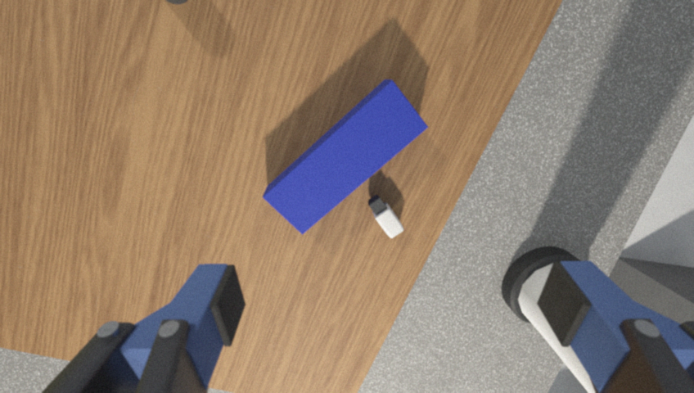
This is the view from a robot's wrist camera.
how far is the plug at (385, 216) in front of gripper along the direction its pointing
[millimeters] Approximately 176 mm.
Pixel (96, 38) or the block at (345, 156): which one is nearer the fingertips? The block at (345, 156).
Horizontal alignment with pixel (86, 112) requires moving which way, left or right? Left.
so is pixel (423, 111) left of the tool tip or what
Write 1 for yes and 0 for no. 0
